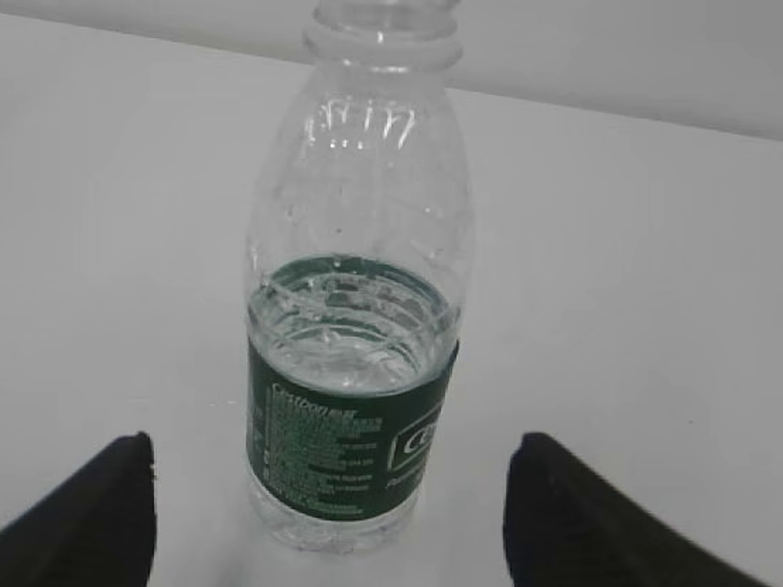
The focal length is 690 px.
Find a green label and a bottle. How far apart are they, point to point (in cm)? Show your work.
Green label: at (341, 458), depth: about 18.7 cm
Bottle: at (361, 239), depth: about 15.9 cm
Gap across the image: about 5.6 cm
Depth gap = 18.7 - 15.9 = 2.8 cm
Straight-line distance = sqrt(gap across the image^2 + depth gap^2) = sqrt(5.6^2 + 2.8^2) = 6.3 cm
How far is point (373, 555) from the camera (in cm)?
22.7
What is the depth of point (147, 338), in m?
0.293
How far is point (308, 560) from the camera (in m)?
0.223
